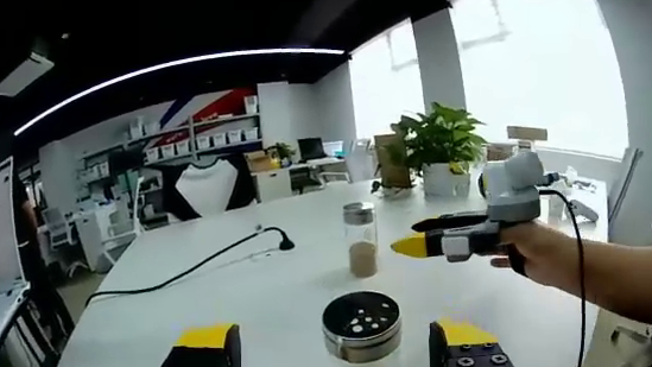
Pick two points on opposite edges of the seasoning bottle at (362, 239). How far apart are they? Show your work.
Real size ~ 5.1 cm
Endpoints: (347, 241), (376, 238)
Size in the image = sqrt((376 - 347)**2 + (241 - 238)**2) = 29 px
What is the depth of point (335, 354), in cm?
14.6
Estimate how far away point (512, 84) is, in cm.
168.7
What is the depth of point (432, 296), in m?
0.35
